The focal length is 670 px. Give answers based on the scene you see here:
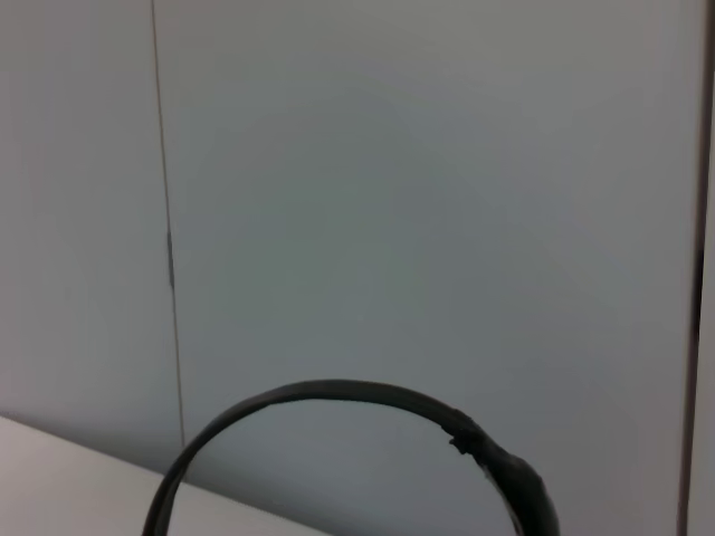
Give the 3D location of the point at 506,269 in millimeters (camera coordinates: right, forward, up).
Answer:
(85, 408, 0)

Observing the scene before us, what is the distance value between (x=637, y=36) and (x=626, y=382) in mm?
185

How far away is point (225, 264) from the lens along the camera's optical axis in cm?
53.3

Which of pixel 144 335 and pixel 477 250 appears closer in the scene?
pixel 477 250

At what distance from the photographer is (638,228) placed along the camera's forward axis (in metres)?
0.365

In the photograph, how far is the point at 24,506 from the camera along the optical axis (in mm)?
505

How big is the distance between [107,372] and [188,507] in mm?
179

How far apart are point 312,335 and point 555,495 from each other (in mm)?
197

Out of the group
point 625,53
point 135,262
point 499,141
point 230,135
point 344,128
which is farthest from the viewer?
point 135,262

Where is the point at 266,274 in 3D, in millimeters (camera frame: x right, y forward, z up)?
(-75, 512, -3)

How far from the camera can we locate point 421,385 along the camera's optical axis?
0.454 metres

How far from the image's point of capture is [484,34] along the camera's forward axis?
39.2 cm

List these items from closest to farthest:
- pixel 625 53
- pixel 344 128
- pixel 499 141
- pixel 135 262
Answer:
1. pixel 625 53
2. pixel 499 141
3. pixel 344 128
4. pixel 135 262

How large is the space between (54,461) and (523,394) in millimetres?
408

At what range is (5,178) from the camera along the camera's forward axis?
642 millimetres

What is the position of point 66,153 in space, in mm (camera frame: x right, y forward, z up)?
(-262, 600, 102)

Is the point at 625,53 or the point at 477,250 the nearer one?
the point at 625,53

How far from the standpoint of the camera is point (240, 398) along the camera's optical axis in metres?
0.548

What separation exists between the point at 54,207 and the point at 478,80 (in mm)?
415

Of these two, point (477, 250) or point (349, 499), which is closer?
point (477, 250)

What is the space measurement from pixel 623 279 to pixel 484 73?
142mm

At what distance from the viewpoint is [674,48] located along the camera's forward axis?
0.341 metres

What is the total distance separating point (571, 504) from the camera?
1.349 feet
